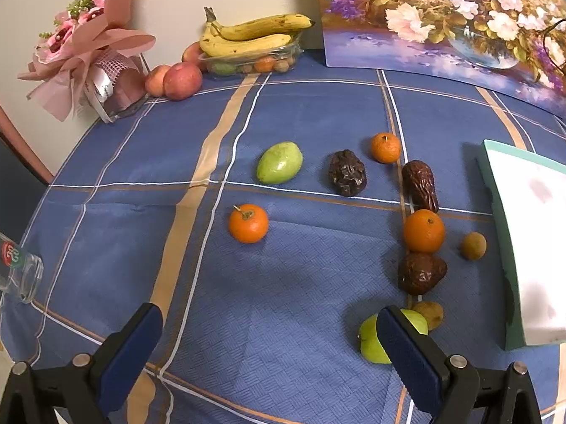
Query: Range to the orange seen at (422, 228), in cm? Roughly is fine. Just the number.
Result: 18
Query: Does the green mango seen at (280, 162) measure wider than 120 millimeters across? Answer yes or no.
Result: No.
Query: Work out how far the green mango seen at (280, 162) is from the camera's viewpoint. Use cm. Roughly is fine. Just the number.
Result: 25
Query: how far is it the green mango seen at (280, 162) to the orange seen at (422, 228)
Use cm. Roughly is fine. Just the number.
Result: 14
